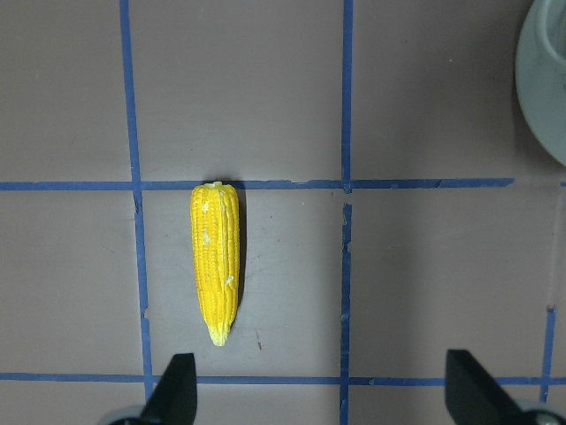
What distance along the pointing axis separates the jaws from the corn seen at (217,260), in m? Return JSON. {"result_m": 0.273}
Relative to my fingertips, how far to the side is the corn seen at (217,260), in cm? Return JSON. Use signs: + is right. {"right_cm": -8.5}
